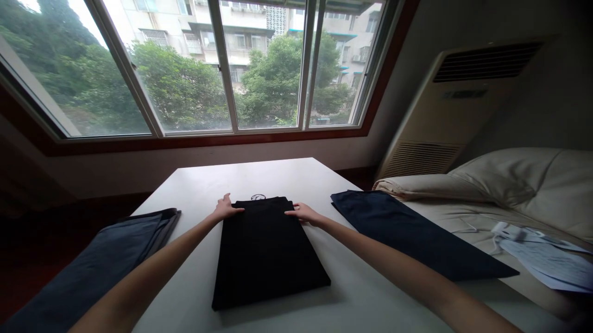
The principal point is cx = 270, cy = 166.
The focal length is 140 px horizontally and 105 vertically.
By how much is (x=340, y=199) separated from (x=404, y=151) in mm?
1629

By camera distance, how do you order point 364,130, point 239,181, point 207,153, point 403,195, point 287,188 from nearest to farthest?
1. point 287,188
2. point 239,181
3. point 403,195
4. point 207,153
5. point 364,130

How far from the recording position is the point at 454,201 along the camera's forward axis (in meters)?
1.033

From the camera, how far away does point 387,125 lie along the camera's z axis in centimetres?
180.3

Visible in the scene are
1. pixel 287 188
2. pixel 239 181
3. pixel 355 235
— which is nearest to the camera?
pixel 355 235

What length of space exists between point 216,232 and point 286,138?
164.9 centimetres

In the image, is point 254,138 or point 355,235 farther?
point 254,138

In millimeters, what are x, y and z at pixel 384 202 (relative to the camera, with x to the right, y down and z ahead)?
(404, 172, 514)

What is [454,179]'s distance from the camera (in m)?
1.148

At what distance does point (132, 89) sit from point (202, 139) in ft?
2.200

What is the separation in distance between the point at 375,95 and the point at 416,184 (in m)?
1.288

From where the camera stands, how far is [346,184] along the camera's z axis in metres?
0.671

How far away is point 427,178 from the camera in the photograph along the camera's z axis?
46.94 inches

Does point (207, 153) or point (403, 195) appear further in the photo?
point (207, 153)

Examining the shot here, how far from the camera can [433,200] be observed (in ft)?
3.379

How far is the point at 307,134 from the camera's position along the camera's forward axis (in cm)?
182.7

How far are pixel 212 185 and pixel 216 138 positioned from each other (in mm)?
1022

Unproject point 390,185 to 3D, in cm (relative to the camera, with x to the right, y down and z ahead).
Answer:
(94.8, 21.4, 114.5)

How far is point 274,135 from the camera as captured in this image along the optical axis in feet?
5.732

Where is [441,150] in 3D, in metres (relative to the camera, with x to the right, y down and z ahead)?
(1.763, -0.207, 1.486)

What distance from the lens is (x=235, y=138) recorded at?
1618 millimetres

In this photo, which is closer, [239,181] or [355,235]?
[355,235]

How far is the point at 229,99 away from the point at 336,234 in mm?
1436
